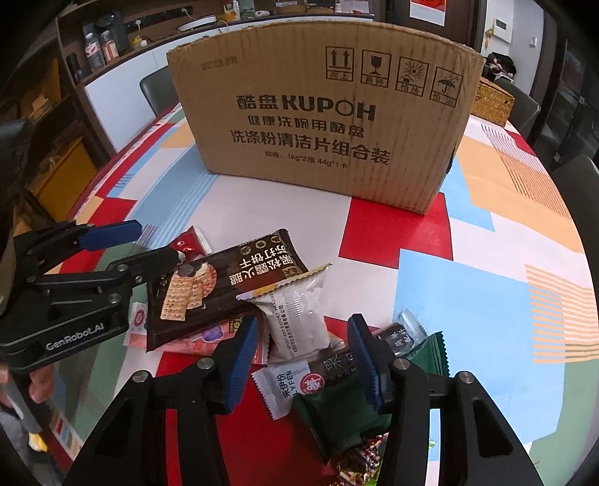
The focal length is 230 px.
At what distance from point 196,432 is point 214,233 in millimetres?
170

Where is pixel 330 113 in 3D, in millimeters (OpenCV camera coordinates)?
(18, -98, 134)

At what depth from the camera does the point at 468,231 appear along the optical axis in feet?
0.58

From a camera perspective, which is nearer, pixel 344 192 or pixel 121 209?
pixel 344 192

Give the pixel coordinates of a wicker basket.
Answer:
(490, 101)

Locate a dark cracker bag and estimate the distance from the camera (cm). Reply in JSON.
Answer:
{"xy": [225, 284], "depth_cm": 14.1}

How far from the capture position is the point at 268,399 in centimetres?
11.8

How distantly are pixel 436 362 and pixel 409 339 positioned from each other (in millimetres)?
22

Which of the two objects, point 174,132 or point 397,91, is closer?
point 397,91

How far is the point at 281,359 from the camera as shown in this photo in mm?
125

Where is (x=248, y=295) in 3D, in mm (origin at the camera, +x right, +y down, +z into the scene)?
(-28, 19, 113)

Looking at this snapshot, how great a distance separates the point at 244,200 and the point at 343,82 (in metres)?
0.14

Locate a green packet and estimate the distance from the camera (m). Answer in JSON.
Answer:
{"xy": [337, 408], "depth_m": 0.101}

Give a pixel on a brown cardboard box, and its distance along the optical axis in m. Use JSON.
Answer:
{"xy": [322, 112], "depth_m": 0.135}

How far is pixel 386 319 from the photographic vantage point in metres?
0.14

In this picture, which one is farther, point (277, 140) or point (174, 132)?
point (174, 132)

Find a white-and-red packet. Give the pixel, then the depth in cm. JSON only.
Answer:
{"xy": [285, 385], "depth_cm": 11.4}

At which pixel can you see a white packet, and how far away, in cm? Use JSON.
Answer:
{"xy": [296, 322], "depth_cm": 11.3}

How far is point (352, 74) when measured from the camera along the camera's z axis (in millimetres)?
103

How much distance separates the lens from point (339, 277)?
16.4 centimetres

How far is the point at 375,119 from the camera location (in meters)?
0.13

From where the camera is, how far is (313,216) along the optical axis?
0.19 metres

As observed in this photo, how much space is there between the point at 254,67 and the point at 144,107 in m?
1.07
